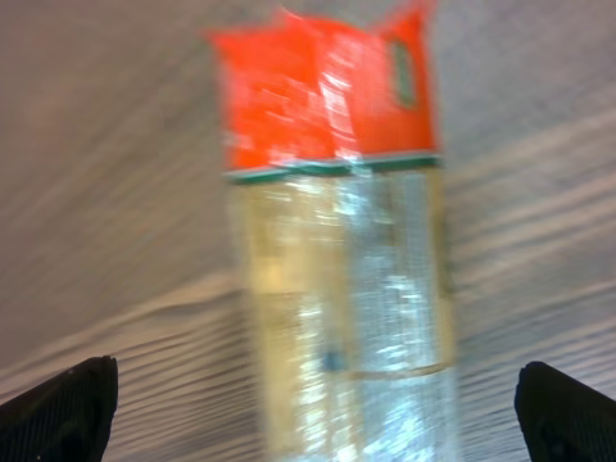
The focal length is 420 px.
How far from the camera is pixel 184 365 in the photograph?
0.709 ft

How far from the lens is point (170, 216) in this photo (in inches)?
8.24

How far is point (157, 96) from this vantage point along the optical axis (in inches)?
8.05

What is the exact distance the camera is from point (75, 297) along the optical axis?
0.745 feet

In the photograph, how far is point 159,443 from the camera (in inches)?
8.84

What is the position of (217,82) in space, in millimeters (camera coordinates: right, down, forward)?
(-43, -70, 197)

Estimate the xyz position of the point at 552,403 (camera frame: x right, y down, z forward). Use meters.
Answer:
(0.048, 0.034, 0.080)

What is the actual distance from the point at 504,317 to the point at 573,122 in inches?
3.37

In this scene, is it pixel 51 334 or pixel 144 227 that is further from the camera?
pixel 51 334

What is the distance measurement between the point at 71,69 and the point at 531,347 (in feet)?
0.845

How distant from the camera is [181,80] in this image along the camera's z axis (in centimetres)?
20.1

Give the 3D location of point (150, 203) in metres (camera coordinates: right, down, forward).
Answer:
(-0.079, -0.014, 0.211)

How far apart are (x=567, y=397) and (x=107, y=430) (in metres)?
0.096

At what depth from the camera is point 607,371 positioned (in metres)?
0.171

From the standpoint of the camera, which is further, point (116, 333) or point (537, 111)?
point (116, 333)

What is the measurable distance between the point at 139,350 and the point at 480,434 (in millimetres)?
173

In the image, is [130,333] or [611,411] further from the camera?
[130,333]

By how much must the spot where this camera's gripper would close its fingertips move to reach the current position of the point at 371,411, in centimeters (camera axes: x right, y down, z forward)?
(2.2, 3.6, 6.7)

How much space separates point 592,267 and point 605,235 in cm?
1.4

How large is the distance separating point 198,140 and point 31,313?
139mm

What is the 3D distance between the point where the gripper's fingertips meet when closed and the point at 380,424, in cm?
8.3

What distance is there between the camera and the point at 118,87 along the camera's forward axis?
20.9cm

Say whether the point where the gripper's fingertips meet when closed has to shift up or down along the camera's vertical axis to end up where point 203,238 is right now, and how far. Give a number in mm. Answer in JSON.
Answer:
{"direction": "up", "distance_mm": 31}

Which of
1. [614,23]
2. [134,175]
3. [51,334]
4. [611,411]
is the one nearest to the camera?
[611,411]

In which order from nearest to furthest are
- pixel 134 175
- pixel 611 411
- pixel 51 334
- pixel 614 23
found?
pixel 611 411 → pixel 614 23 → pixel 134 175 → pixel 51 334

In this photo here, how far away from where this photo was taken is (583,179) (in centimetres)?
16.6

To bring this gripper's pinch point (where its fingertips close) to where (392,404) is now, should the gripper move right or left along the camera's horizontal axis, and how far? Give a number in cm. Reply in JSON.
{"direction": "right", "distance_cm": 3.0}
